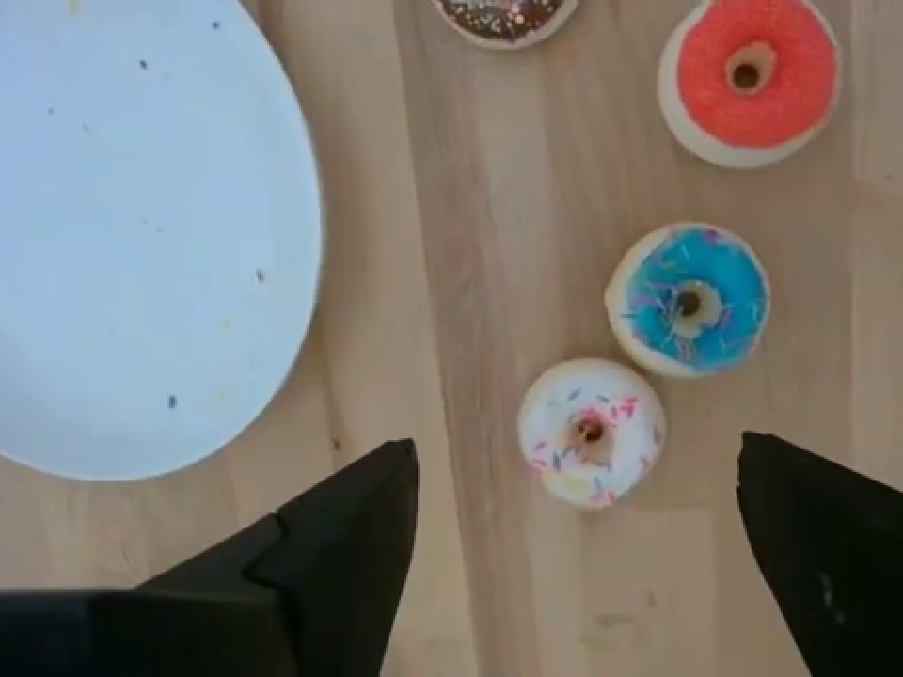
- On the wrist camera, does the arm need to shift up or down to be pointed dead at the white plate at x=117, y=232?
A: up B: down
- A: up
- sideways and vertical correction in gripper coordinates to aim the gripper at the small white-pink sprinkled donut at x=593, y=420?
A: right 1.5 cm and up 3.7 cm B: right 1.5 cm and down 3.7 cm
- B: right 1.5 cm and down 3.7 cm
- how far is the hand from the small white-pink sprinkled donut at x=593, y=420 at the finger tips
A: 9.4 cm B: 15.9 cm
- A: 9.4 cm
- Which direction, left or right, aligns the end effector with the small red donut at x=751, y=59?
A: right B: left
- A: right
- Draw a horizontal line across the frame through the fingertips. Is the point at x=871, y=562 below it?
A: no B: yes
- B: yes
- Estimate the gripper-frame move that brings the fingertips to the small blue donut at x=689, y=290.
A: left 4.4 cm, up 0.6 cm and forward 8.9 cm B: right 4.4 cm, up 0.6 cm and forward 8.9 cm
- B: right 4.4 cm, up 0.6 cm and forward 8.9 cm
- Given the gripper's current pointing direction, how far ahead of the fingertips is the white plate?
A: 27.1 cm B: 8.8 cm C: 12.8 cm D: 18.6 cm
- C: 12.8 cm
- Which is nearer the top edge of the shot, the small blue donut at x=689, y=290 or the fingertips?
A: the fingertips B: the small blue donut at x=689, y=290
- B: the small blue donut at x=689, y=290
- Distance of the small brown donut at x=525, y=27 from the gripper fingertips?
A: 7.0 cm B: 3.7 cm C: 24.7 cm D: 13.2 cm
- D: 13.2 cm
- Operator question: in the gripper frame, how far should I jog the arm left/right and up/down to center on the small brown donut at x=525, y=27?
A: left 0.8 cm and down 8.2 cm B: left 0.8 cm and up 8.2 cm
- B: left 0.8 cm and up 8.2 cm
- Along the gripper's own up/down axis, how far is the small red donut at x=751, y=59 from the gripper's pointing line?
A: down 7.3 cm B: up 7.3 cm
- B: up 7.3 cm
